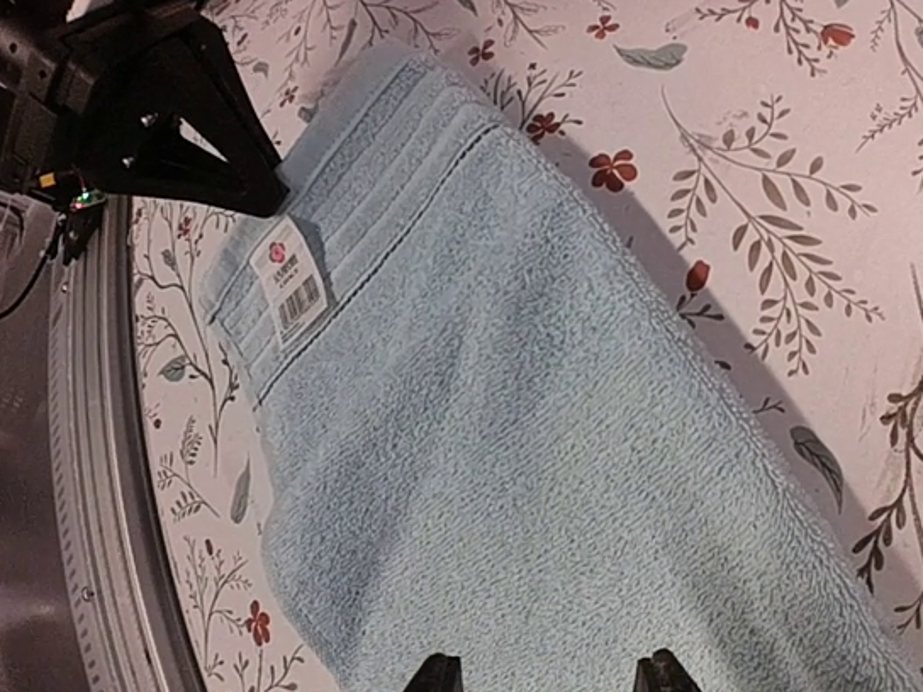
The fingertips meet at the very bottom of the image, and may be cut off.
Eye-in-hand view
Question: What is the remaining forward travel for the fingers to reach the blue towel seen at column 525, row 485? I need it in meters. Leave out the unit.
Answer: 0.069

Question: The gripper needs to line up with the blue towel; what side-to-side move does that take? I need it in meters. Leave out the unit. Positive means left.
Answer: 0.005

